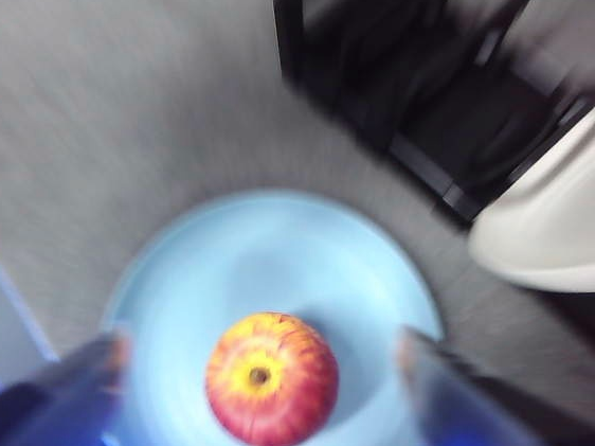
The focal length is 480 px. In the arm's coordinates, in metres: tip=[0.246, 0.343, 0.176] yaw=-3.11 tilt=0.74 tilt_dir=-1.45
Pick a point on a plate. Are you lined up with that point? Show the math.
Plate: at (296, 253)
Going straight down, the gripper lands at: (279, 376)
Error right in the picture ≈ 0.010 m
Error up in the picture ≈ 0.086 m
Picture right, in the arm's axes = (cos(yaw), sin(yaw)) = (cos(-3.11), sin(-3.11)) = (-1.000, -0.032)
Picture up, in the arm's axes = (-sin(yaw), cos(yaw)) = (0.032, -1.000)
Move = error right × picture right + error up × picture up = 0.010 × (-1.000, -0.032) + 0.086 × (0.032, -1.000) = (-0.007, -0.086) m
Target = tip + move = (0.246, 0.343) + (-0.007, -0.086) = (0.239, 0.257) m
Distance to move = √((-0.007)² + (-0.086)²) = 0.086 m
Lined up (within 0.02 m)? 0.086 ≥ 0.02, so no
